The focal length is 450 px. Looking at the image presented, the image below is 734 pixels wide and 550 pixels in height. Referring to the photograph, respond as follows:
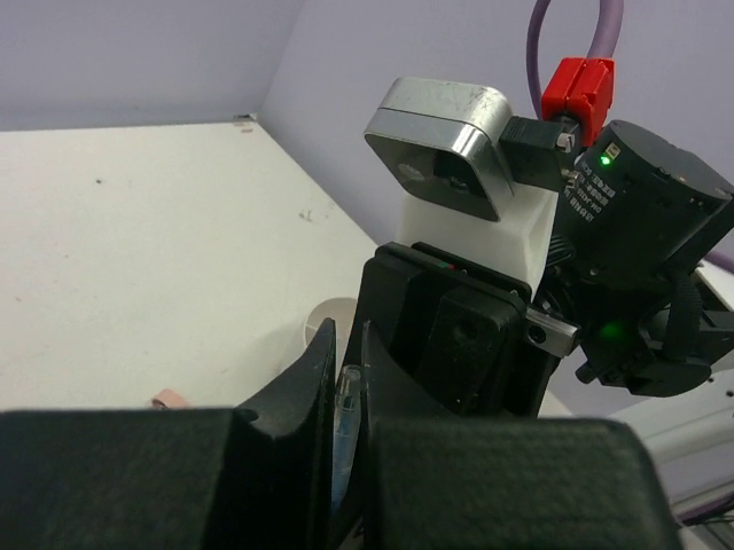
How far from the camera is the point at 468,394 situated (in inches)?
5.53

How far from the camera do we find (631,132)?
18.5 cm

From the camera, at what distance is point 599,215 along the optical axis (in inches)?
7.22

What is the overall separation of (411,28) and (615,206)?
0.663 m

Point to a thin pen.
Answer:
[344, 418]

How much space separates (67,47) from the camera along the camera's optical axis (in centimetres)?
58.1

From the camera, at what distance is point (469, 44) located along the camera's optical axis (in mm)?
679

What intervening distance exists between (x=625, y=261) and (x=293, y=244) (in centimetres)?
57.2

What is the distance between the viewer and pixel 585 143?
0.412ft

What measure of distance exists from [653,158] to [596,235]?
1.39 inches

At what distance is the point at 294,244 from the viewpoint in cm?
70.7

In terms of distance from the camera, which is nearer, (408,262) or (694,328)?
(408,262)

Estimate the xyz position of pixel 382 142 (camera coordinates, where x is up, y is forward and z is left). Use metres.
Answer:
(0.042, 0.138, -0.003)

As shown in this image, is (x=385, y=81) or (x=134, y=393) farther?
(x=385, y=81)

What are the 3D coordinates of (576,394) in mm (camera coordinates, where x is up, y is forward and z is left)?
(-195, 746, -340)

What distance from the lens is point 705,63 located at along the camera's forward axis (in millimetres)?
536

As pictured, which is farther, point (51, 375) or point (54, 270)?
point (54, 270)

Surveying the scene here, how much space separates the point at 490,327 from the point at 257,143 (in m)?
0.805
